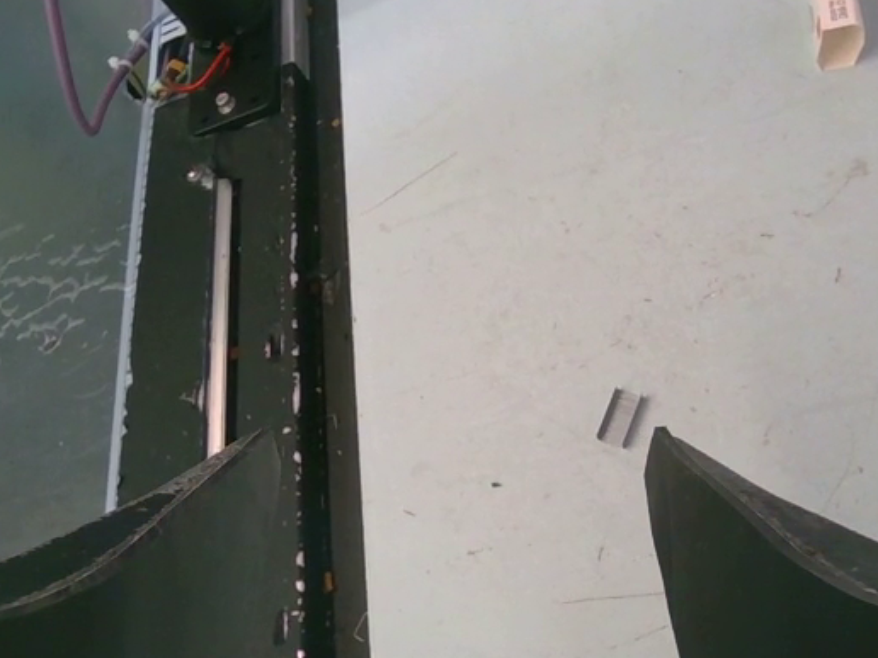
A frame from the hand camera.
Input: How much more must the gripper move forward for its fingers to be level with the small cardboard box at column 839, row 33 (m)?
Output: 0.259 metres
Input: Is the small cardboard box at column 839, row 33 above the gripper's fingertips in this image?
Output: yes
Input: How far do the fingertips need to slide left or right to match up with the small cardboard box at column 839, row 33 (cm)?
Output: right by 17.8 centimetres
